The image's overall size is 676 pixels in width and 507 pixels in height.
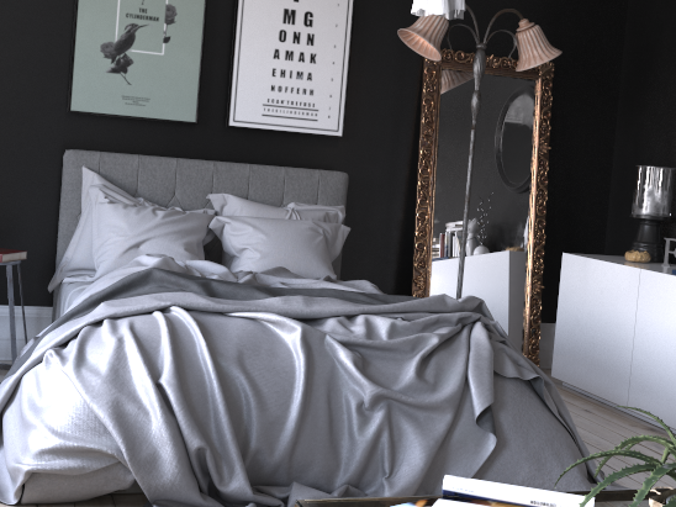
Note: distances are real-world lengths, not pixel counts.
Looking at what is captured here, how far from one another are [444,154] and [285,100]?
1.16 m

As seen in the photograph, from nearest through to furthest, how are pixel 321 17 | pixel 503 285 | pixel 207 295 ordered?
pixel 207 295 < pixel 321 17 < pixel 503 285

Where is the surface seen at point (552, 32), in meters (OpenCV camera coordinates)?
(1.52, -1.57, 7.66)

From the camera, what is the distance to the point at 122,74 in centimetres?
674

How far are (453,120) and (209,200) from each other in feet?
5.85

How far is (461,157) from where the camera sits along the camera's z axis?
745 cm

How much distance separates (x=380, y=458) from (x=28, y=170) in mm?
3309

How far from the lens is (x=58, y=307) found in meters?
6.41

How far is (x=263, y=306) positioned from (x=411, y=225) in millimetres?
2780

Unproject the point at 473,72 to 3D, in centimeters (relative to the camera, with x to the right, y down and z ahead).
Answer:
(93, -125, 746)

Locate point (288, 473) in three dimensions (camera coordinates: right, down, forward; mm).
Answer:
(-193, 855, 4310)

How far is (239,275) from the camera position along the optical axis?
18.9 feet

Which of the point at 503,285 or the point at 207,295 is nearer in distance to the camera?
the point at 207,295

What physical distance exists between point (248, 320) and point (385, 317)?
60cm

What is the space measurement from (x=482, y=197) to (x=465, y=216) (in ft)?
2.27

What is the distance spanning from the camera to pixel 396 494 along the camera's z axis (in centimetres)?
433

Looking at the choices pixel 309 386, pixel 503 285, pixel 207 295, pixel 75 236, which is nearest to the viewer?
pixel 309 386

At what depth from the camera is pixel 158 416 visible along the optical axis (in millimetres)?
4084

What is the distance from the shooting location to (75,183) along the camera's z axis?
6617 millimetres

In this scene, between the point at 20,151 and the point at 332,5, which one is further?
the point at 332,5

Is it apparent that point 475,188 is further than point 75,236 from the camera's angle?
Yes

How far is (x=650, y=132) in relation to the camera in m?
7.48

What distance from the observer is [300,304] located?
491 cm
